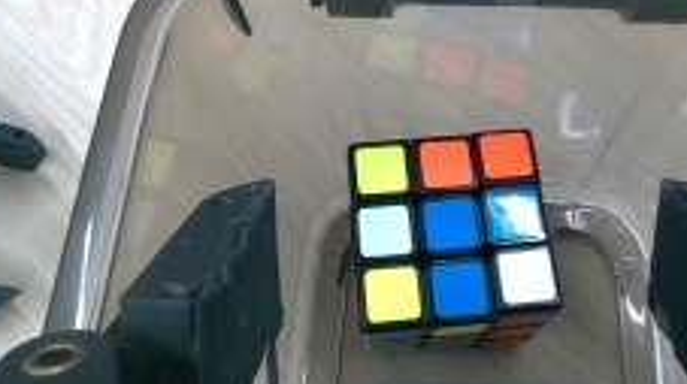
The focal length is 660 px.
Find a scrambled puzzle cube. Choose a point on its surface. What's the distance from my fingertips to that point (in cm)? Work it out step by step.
Where the fingertips would meet: pixel (459, 219), depth ≈ 11.2 cm
Scrambled puzzle cube: pixel (455, 264), depth ≈ 18.0 cm
Forward = object depth − fingertip depth = 18.0 − 11.2 = 6.8 cm
Right of the fingertips ≈ 0.4 cm
Down from the fingertips ≈ 1.6 cm
Straight-line distance = √(forward² + right² + down²) = √(6.8² + 0.4² + 1.6²) = 7.0 cm
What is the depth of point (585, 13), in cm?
16.0
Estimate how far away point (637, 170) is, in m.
0.227
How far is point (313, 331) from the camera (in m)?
0.239
